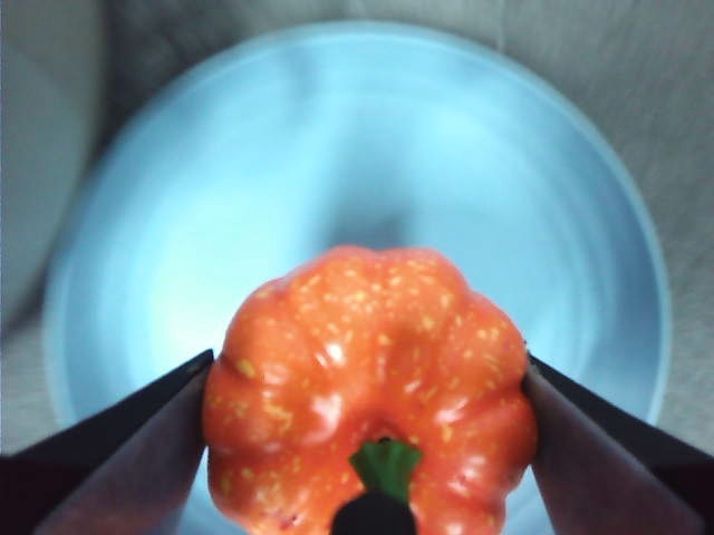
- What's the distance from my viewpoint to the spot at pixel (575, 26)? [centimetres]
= 19.4
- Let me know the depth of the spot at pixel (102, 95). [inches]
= 6.4
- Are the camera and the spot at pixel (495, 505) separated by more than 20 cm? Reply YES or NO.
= NO
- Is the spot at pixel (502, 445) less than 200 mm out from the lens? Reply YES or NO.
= YES
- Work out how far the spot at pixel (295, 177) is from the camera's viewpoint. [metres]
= 0.194
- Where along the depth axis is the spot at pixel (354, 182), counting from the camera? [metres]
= 0.194
